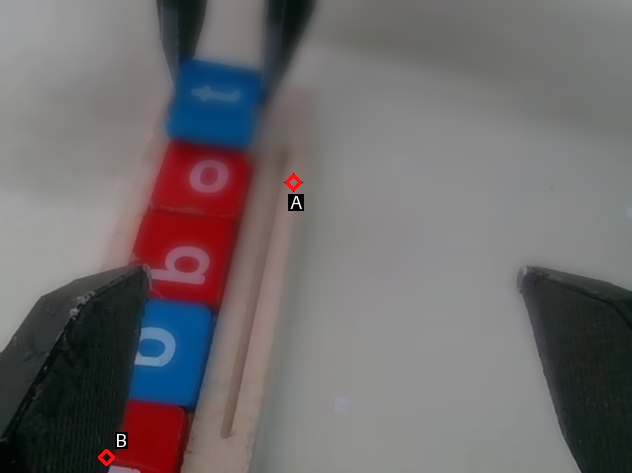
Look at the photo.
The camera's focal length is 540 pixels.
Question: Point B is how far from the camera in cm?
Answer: 7.8

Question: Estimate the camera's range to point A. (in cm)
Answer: 19.8

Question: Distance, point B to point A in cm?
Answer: 13.3

